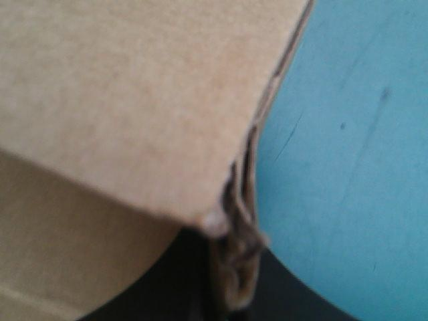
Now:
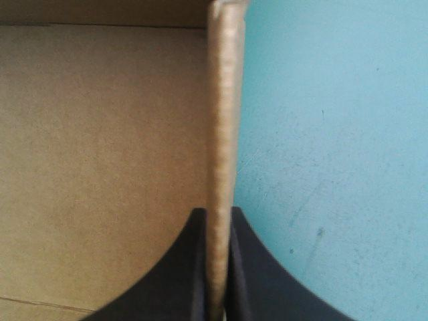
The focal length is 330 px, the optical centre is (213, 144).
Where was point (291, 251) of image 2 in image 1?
[342, 126]
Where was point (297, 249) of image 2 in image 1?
[351, 123]
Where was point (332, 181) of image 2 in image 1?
[406, 14]
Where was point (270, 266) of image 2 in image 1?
on the gripper
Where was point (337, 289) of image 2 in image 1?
[407, 171]
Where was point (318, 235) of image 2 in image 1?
[382, 99]
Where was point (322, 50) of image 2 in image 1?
out of view
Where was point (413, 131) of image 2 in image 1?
out of view
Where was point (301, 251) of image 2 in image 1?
[357, 125]
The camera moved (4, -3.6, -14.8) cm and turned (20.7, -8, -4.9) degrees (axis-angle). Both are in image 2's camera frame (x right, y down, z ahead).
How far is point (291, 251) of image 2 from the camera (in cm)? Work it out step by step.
Same point in image 1: (342, 126)
Lens distortion: small
Corrected for the turn = (342, 126) rotated by (-20.7, 8, 4.9) degrees = (404, 267)
Shift in x = 404 - 291 = 113 px
Pixels from centre = 404 - 213 = 191 px
Depth = (focal length * move right - pixels from centre * move ahead) / shift = (330 * 4 - 191 * (-14.8)) / 113 = (1320 - (-2826.8)) / 113 = 4146.8 / 113 = 36.7 cm
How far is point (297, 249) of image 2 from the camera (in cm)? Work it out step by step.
Same point in image 1: (351, 123)
Lens distortion: small
Corrected for the turn = (351, 123) rotated by (-20.7, 8, 4.9) degrees = (415, 264)
Shift in x = 415 - 297 = 118 px
Pixels from centre = 415 - 213 = 202 px
Depth = (focal length * move right - pixels from centre * move ahead) / shift = (330 * 4 - 202 * (-14.8)) / 118 = (1320 - (-2989.6)) / 118 = 4309.6 / 118 = 36.5 cm
